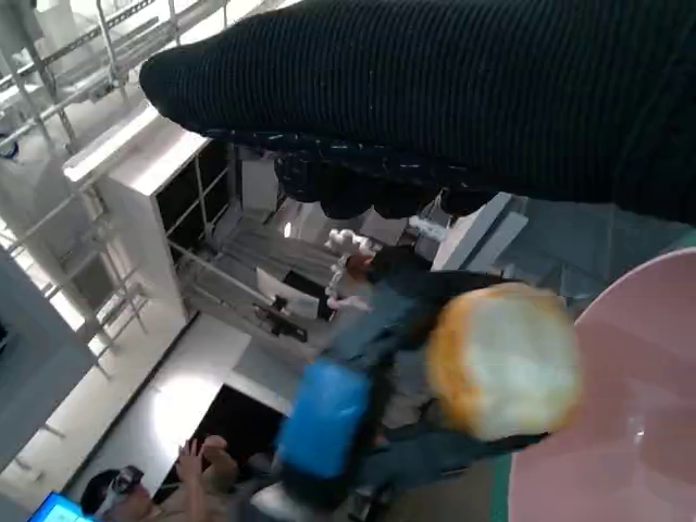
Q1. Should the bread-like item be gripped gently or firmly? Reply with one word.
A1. Gently

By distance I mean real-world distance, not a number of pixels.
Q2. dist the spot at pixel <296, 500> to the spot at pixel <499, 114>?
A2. about 14.0 centimeters

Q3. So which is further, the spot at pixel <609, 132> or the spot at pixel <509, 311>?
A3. the spot at pixel <509, 311>

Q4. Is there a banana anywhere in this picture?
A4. No, there isn't.

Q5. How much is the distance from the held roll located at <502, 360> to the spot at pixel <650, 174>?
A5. about 7.6 centimeters

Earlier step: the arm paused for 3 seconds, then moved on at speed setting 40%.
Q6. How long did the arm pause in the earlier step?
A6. The arm paused for 3 seconds.

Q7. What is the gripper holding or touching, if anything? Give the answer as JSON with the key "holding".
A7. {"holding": "a round, pale item with golden-brown sides, like a bread roll"}

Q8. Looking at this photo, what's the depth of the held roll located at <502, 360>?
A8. about 13.1 centimeters

